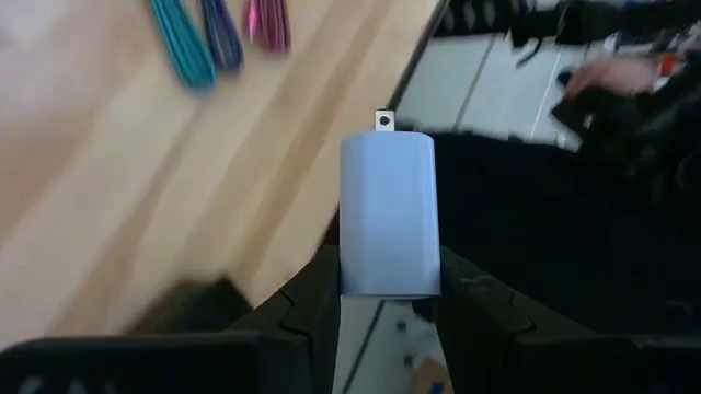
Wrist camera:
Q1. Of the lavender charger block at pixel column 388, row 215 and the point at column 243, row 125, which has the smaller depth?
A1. That would be the lavender charger block at pixel column 388, row 215.

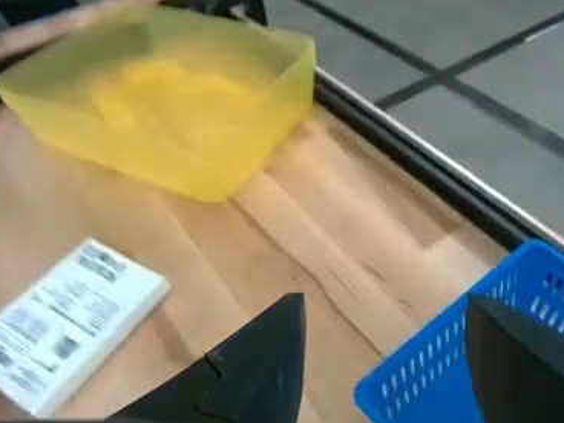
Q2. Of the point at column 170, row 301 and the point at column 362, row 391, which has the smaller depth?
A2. That would be the point at column 362, row 391.

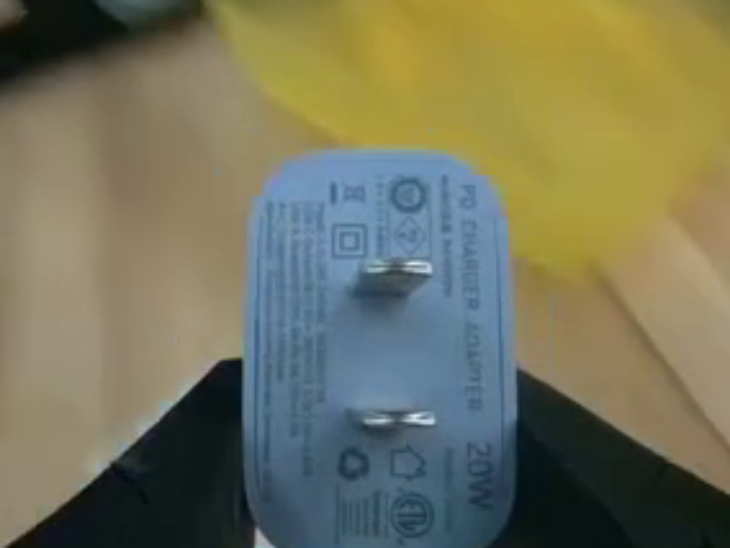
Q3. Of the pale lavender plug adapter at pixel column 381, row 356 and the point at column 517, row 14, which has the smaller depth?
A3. That would be the pale lavender plug adapter at pixel column 381, row 356.

